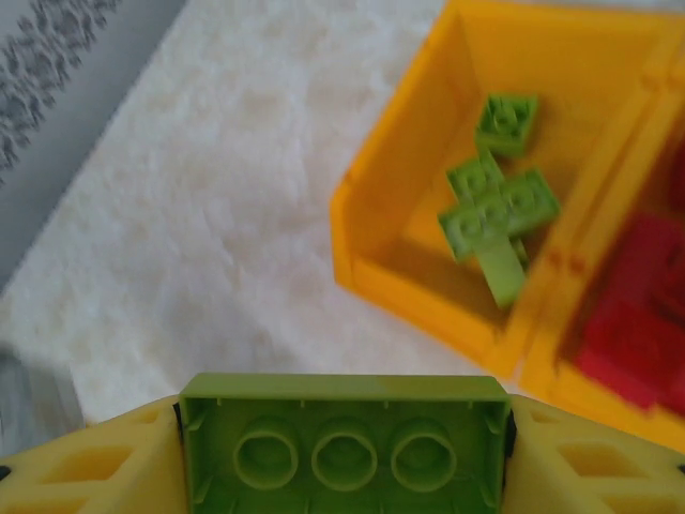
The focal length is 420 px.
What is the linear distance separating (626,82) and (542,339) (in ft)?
0.474

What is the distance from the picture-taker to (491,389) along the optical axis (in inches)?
3.25

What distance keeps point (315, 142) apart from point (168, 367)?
227 millimetres

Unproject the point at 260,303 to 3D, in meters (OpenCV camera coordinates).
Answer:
(-0.065, 0.033, 0.333)

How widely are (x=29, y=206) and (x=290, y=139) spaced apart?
40.7cm

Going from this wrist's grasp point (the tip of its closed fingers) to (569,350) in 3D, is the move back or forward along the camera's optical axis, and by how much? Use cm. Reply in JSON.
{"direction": "forward", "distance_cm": 9.3}

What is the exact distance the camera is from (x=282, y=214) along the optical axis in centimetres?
34.9

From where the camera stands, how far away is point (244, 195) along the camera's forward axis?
1.233 ft

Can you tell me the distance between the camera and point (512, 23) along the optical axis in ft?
0.727

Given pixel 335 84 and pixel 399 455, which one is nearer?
pixel 399 455

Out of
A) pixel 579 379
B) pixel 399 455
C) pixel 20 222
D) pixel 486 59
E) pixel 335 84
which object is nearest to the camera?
pixel 399 455

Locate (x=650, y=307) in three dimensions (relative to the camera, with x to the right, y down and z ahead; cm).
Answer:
(13.7, 2.1, 18.6)

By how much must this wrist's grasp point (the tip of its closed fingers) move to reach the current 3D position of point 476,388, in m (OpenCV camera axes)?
(0.026, -0.010, -0.010)

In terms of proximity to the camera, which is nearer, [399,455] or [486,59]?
[399,455]

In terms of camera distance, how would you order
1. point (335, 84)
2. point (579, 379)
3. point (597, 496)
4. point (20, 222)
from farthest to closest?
1. point (20, 222)
2. point (335, 84)
3. point (579, 379)
4. point (597, 496)

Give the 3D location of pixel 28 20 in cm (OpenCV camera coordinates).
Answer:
(-35.7, -27.3, 47.4)

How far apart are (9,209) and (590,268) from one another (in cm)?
64.5

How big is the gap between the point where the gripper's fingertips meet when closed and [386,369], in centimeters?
18.4

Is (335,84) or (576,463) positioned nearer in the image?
(576,463)

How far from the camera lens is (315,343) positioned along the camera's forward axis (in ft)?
0.987

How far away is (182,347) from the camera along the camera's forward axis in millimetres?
355

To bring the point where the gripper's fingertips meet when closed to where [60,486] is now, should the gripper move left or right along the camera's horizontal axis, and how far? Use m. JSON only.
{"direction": "left", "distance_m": 0.040}

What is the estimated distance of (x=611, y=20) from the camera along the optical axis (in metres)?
0.194

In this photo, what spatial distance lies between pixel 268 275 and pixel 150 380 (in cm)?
14.1

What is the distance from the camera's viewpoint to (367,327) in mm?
287

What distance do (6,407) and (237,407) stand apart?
0.118 meters

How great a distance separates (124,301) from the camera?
405mm
